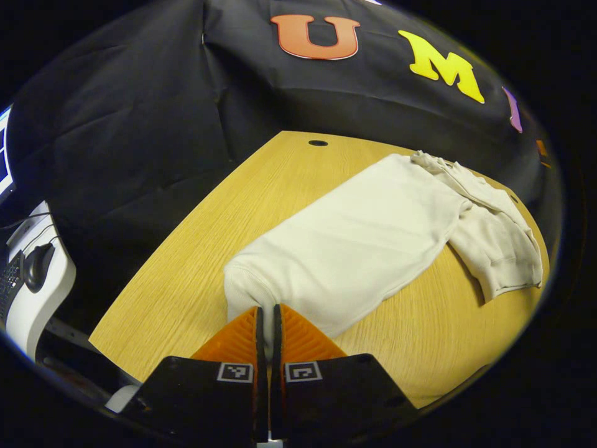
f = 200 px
<question>Order pixel (199, 210) and pixel (411, 250) by distance to the camera: which is closest?</question>
<answer>pixel (411, 250)</answer>
<question>From where this photo was taken, how far away is pixel (378, 113)?</question>
<answer>about 533 millimetres</answer>
<question>Where along the depth axis is pixel (316, 175), counting from the camera?</question>
<answer>about 325 millimetres</answer>
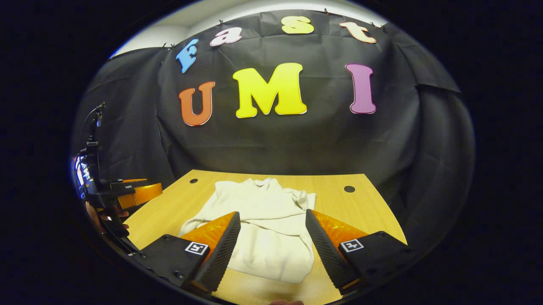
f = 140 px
<question>Order pixel (276, 251) and pixel (243, 172) by distance to the camera: which is closest?</question>
<answer>pixel (276, 251)</answer>
<question>From where this photo was taken, how far away is pixel (278, 195)?</question>
<answer>about 513 millimetres</answer>
<question>Where along the depth axis is pixel (284, 161), counting from the camera?</question>
<answer>about 715 millimetres</answer>
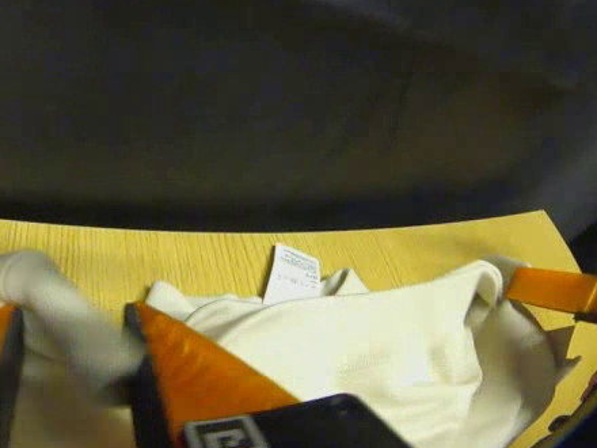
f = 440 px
<question>Order pixel (247, 196) and pixel (152, 329) by distance to the camera: which is closest?</question>
<answer>pixel (152, 329)</answer>
<question>From where this photo was taken, how far away is pixel (386, 258)?</question>
<answer>about 484 millimetres</answer>
<question>Where along the depth axis is pixel (158, 274), counting from the camera?</question>
<answer>about 324 millimetres</answer>
